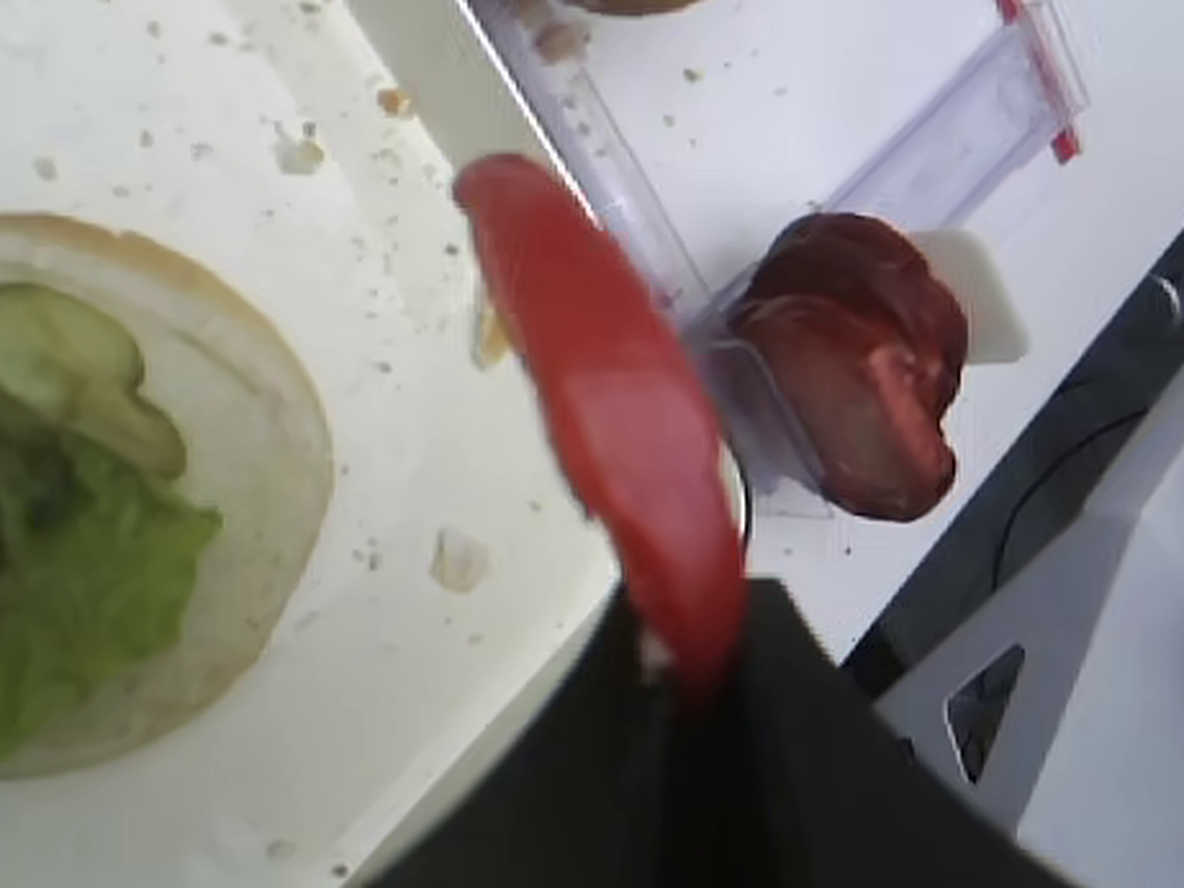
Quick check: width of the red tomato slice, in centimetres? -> 1.3 cm.
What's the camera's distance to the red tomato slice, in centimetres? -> 9.4 cm.
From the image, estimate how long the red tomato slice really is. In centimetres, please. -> 4.6 cm.
